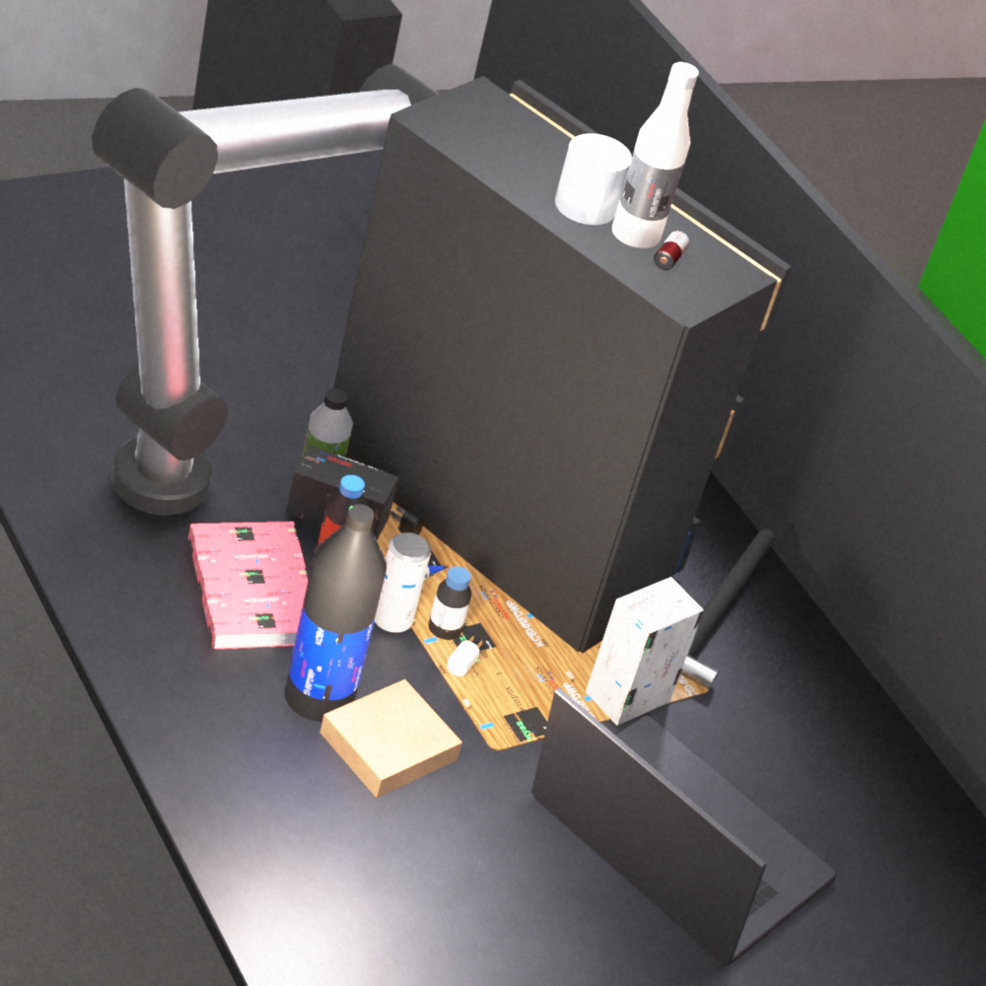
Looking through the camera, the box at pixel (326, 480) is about 313cm away.
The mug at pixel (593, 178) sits 282cm from the camera.
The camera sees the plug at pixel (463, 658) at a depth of 301cm.
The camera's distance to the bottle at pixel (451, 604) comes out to 303cm.
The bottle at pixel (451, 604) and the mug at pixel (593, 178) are 58cm apart.
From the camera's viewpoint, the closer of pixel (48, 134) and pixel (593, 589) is pixel (593, 589).
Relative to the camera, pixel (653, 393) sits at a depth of 282cm.
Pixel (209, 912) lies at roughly 268cm from the camera.
